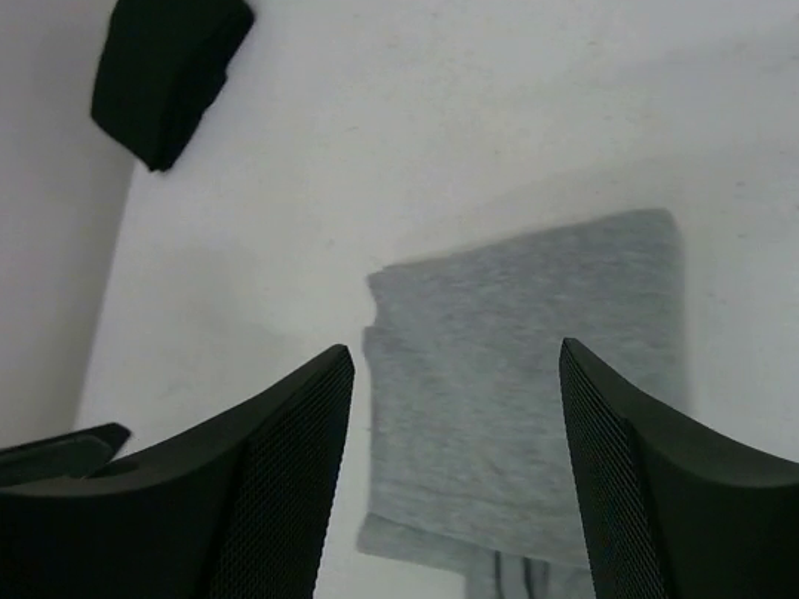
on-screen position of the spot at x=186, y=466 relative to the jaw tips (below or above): Below.
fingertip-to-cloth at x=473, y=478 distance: 17.5 cm.
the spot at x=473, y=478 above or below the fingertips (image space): Below.
